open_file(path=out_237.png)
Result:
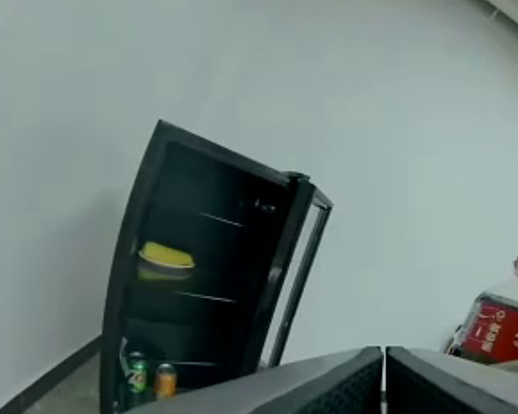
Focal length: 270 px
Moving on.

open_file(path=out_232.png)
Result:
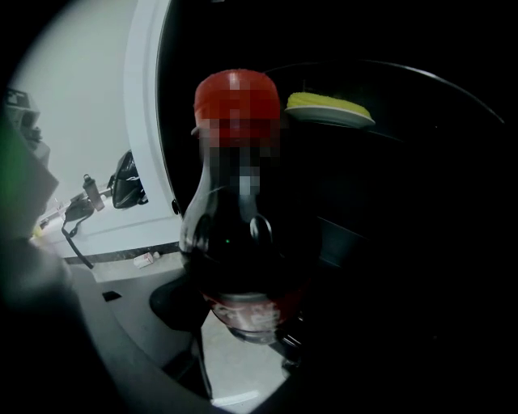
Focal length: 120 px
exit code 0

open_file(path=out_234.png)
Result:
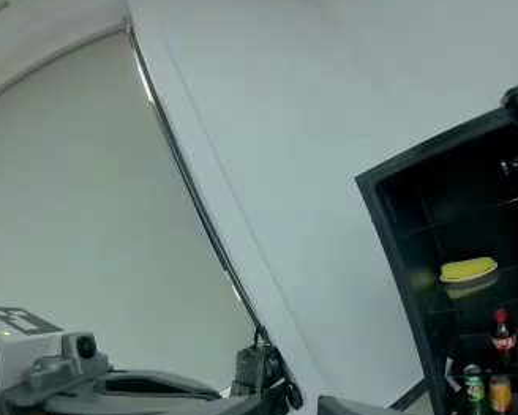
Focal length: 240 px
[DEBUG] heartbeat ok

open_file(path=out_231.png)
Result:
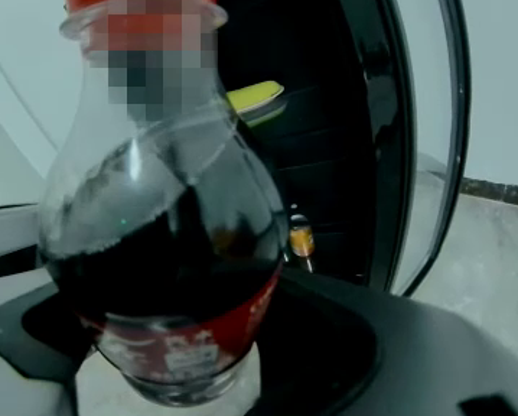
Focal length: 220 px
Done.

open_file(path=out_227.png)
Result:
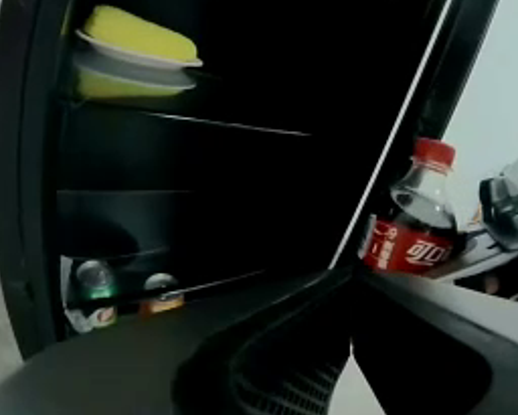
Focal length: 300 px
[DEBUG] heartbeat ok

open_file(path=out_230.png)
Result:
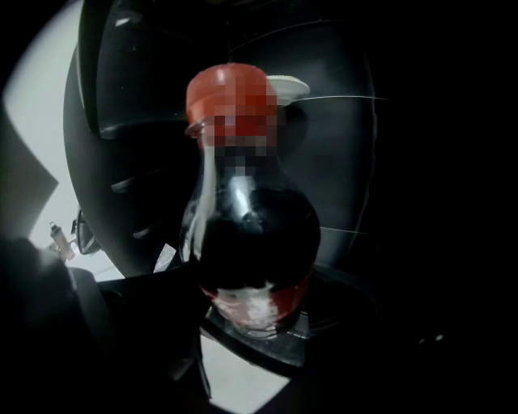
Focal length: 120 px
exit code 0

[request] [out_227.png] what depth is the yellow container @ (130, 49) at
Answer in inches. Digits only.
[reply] 13.3
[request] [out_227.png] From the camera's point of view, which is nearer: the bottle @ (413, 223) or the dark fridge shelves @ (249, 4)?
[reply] bottle
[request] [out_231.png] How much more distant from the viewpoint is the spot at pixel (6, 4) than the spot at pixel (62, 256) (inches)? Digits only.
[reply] 4.1
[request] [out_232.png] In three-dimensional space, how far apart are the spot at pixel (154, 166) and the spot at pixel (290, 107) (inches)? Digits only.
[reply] 23.0
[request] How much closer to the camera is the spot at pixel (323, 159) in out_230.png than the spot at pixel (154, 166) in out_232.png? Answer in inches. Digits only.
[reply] 10.3
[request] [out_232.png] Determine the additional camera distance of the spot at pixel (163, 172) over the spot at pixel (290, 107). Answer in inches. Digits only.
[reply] 10.9
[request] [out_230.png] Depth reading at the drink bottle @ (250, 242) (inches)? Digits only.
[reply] 1.9
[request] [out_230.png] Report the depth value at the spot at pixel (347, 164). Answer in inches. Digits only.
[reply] 6.1
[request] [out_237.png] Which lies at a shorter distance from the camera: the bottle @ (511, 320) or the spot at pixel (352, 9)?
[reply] bottle @ (511, 320)
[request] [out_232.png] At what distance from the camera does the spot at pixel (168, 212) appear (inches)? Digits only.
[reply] 22.8
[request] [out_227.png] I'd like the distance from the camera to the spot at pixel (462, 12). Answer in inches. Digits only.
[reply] 9.5
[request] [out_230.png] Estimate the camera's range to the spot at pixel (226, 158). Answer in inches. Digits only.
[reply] 2.1
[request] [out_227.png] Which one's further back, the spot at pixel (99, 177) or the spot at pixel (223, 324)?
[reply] spot at pixel (99, 177)
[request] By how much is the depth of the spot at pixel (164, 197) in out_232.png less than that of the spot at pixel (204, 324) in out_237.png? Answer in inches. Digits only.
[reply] 18.8
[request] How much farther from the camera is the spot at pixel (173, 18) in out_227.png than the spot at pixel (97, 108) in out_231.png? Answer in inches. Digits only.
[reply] 14.1
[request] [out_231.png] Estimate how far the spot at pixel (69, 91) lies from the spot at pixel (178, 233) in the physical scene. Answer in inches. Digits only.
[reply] 30.2
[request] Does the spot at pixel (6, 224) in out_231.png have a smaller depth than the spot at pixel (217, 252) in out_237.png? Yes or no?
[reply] yes
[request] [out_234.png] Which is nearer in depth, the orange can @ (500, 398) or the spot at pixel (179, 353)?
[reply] orange can @ (500, 398)
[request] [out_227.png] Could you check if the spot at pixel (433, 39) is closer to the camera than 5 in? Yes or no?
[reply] no
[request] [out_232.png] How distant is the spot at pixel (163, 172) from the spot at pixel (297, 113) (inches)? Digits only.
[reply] 22.8
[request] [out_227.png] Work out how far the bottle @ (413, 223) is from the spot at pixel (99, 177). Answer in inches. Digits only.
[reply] 18.8
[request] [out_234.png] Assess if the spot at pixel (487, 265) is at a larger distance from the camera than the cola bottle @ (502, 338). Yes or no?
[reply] yes
